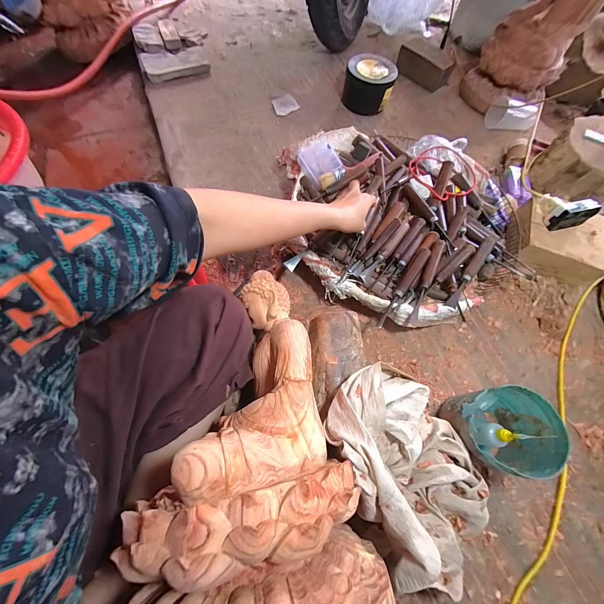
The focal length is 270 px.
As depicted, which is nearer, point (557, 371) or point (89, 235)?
point (89, 235)

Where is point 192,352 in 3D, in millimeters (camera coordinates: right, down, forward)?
(-126, 58, 305)

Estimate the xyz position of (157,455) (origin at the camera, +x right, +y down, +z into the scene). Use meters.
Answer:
(-0.169, 0.179, 0.312)

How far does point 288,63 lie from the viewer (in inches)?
36.46

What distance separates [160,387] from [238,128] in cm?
76.1

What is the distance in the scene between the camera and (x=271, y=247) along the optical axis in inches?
23.21

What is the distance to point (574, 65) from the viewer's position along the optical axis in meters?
0.857

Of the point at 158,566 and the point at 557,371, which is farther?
the point at 557,371

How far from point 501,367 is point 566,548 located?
0.266 meters

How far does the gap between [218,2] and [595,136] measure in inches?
58.17

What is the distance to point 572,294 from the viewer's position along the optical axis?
57.4 centimetres

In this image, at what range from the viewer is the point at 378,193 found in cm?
56.4

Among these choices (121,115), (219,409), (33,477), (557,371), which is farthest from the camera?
(121,115)

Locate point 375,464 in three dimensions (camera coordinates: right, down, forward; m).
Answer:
(0.080, 0.176, 0.288)

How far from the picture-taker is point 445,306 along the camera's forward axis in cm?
47.9

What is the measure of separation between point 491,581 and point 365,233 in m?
0.566

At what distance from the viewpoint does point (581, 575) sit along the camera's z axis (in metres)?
0.381

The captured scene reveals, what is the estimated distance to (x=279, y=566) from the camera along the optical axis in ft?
0.710

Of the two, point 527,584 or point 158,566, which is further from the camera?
point 527,584

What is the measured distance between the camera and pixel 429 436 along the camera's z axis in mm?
367

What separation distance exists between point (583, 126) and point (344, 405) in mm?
891

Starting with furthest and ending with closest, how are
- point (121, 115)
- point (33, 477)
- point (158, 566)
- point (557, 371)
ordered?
point (121, 115), point (557, 371), point (158, 566), point (33, 477)

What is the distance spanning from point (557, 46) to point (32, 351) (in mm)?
1259
